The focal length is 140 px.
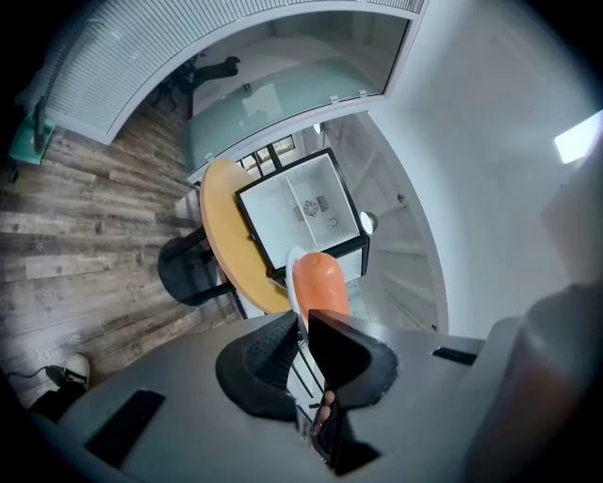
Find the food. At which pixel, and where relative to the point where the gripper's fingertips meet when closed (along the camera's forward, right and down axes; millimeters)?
[318, 281], offset (13, 7, -17)

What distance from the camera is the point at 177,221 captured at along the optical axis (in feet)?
3.173

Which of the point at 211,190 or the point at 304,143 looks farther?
the point at 304,143

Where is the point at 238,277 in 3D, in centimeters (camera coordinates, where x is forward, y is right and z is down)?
(43.9, -20.9, 12.3)

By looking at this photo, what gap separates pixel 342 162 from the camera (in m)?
3.800

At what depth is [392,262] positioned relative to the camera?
392.3 cm

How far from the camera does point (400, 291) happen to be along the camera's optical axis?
12.833 feet

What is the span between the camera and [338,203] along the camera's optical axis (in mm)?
717

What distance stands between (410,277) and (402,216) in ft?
6.311

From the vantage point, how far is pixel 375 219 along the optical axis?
2792mm

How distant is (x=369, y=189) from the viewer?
3.513 meters

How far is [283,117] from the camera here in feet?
3.814

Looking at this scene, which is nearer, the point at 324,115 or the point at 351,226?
the point at 351,226

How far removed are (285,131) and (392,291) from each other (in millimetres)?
4900

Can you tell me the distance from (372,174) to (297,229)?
133.29 inches

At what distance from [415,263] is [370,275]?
1.315 meters

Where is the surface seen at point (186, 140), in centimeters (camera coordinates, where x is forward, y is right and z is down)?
(122.2, -140.9, -122.2)

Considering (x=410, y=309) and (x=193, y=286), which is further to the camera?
(x=410, y=309)
